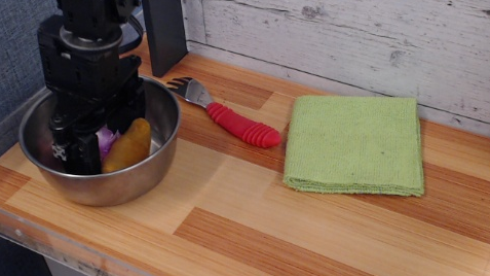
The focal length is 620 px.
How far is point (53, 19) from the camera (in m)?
0.425
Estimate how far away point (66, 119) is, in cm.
41.4
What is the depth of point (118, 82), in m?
0.447
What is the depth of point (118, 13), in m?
0.400
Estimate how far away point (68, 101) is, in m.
0.430
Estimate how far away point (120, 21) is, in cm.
40.7
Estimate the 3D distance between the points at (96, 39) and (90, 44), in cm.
0.6
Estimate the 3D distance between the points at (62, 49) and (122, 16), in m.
0.048
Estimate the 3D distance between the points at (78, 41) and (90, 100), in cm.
4.5
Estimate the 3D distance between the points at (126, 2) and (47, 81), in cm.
8.5
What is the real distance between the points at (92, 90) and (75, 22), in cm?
4.8
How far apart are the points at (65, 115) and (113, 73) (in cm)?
4.6
